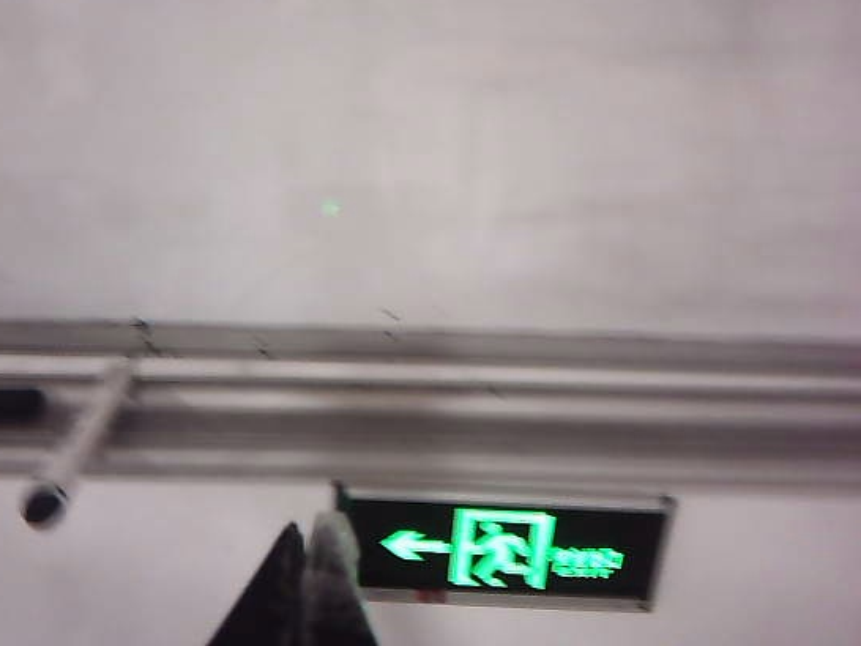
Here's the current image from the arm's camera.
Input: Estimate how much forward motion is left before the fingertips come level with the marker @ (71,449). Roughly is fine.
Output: around 15 centimeters
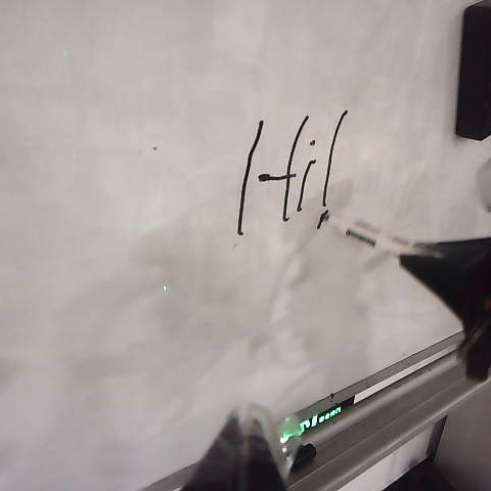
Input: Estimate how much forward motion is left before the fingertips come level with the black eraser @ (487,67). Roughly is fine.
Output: around 38 centimeters
